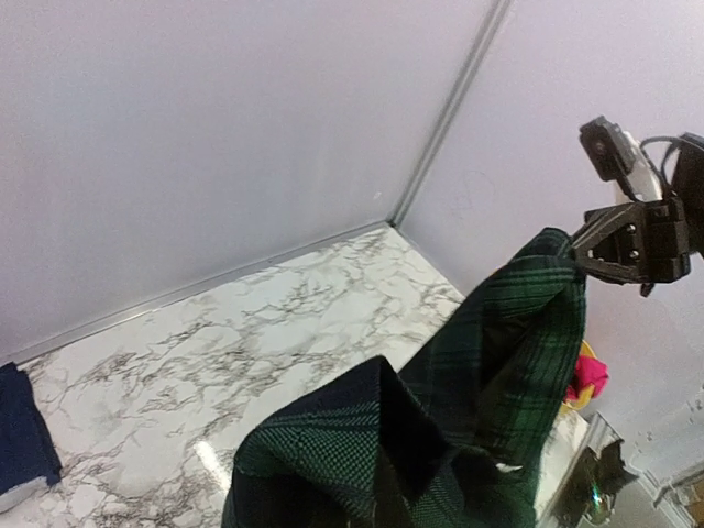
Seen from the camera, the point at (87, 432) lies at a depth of 15.6 inches.
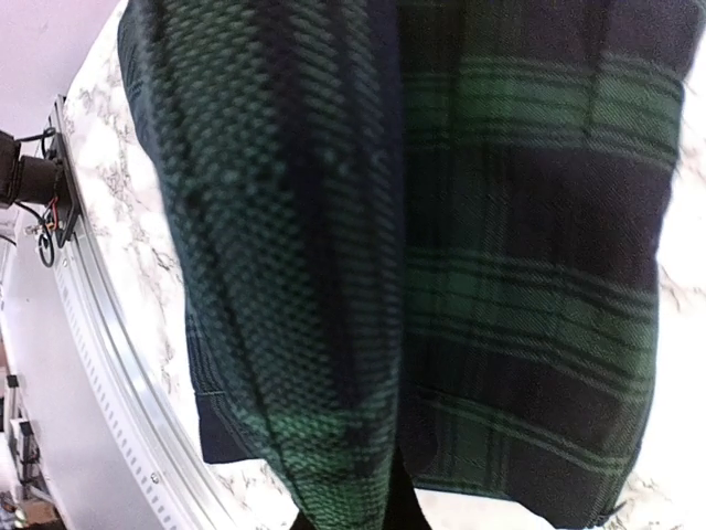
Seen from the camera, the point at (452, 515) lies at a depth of 6.0 inches.
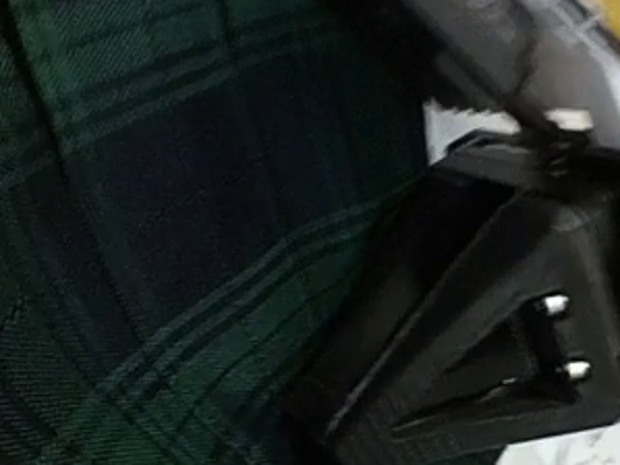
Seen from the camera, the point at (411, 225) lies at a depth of 7.5 inches.
